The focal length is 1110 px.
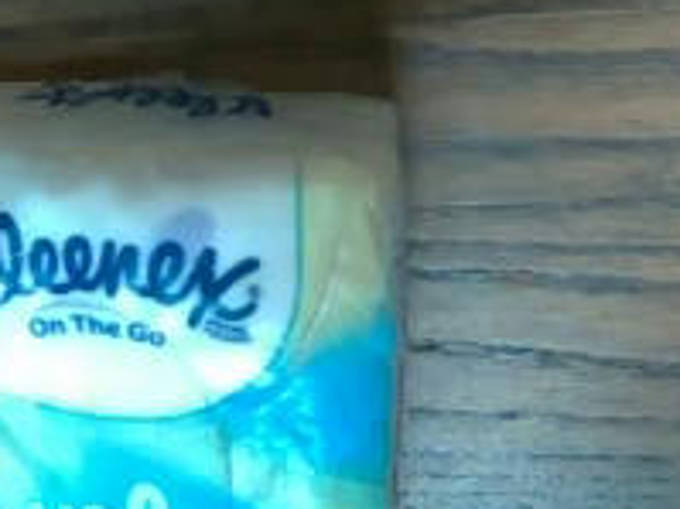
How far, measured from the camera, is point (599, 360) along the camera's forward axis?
0.420 feet

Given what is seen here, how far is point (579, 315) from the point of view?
0.412 feet

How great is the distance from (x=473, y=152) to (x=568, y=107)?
11 millimetres

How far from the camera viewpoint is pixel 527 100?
0.115 metres

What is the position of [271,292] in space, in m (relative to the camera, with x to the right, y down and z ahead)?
(-0.006, 0.003, 0.090)

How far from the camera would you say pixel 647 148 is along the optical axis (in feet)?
0.383

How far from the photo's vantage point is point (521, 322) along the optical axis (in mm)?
127

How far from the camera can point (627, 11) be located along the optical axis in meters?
0.111

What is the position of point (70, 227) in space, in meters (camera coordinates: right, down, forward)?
(-0.022, -0.002, 0.092)

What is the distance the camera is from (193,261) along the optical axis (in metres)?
0.090

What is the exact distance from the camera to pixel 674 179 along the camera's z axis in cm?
11.8

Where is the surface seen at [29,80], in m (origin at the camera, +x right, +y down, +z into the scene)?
(-0.034, -0.019, 0.118)

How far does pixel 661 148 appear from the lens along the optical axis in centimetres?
11.6

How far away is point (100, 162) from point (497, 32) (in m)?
0.044
